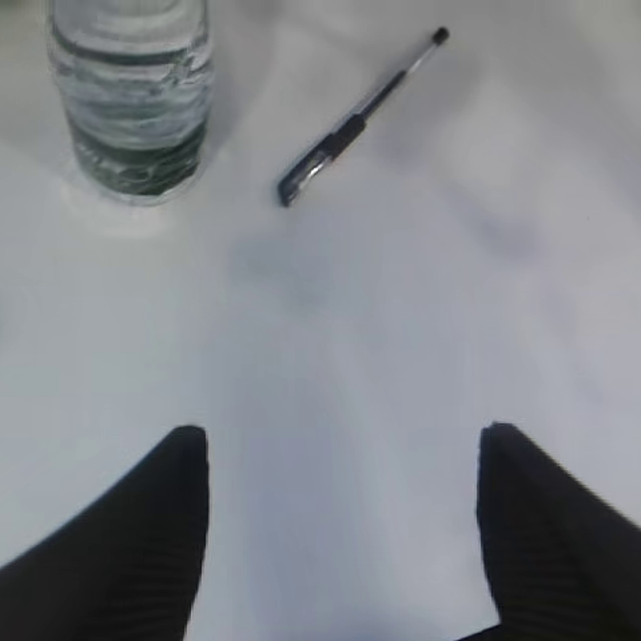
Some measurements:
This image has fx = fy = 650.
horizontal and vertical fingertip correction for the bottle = Left by 3 inches, up by 3 inches.
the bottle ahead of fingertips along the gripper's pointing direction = 5 inches.
